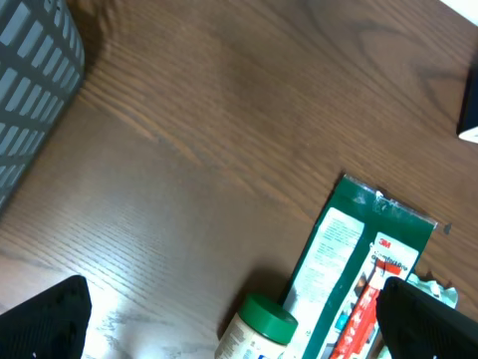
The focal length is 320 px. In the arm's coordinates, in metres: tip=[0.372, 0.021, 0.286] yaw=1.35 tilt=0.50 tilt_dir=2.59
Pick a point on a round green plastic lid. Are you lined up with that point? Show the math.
Round green plastic lid: pixel (263, 314)
Going straight down, the gripper lands at: (186, 211)
Gap right in the picture ≈ 0.078 m
Gap up in the picture ≈ -0.105 m
Picture right, in the arm's axes = (cos(yaw), sin(yaw)) = (cos(1.35), sin(1.35)) = (0.219, 0.976)
Picture up, in the arm's axes = (-sin(yaw), cos(yaw)) = (-0.976, 0.219)
Move = gap right × picture right + gap up × picture up = 0.078 × (0.219, 0.976) + (-0.105) × (-0.976, 0.219) = (0.120, 0.053) m
Goal = tip + move = (0.372, 0.021) + (0.120, 0.053) = (0.492, 0.074) m
Distance to move = √(0.120² + 0.053²) = 0.131 m
Lined up (within 0.02 m)? 0.131 ≥ 0.02, so no
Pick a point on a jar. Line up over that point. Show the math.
Jar: pixel (259, 334)
Going straight down, the gripper lands at: (186, 211)
Gap right in the picture ≈ 0.073 m
Gap up in the picture ≈ -0.125 m
Picture right, in the arm's axes = (cos(yaw), sin(yaw)) = (cos(1.35), sin(1.35)) = (0.219, 0.976)
Picture up, in the arm's axes = (-sin(yaw), cos(yaw)) = (-0.976, 0.219)
Move = gap right × picture right + gap up × picture up = 0.073 × (0.219, 0.976) + (-0.125) × (-0.976, 0.219) = (0.138, 0.044) m
Goal = tip + move = (0.372, 0.021) + (0.138, 0.044) = (0.510, 0.065) m
Distance to move = √(0.138² + 0.044²) = 0.145 m
Already lined up (within 0.02 m)? 0.145 ≥ 0.02, so no
